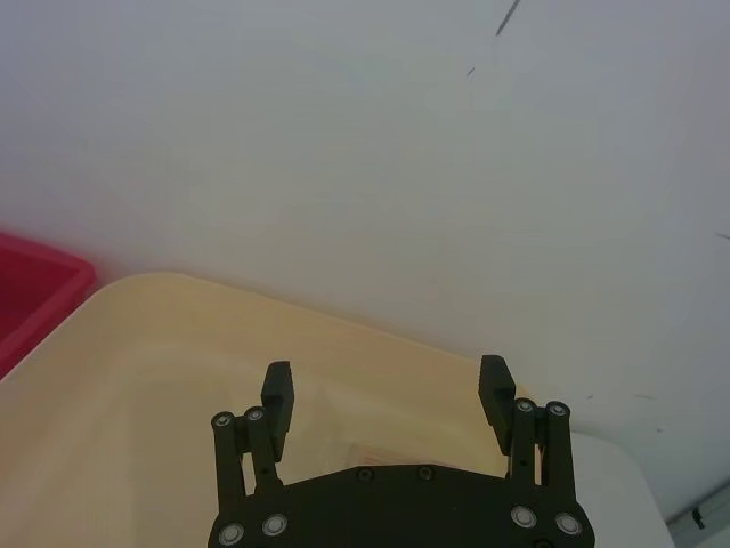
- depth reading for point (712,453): 41.0 cm
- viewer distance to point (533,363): 37.1 cm
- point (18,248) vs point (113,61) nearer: point (113,61)
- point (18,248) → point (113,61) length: 16.0 cm
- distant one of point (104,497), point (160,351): point (160,351)
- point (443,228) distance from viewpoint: 31.3 cm
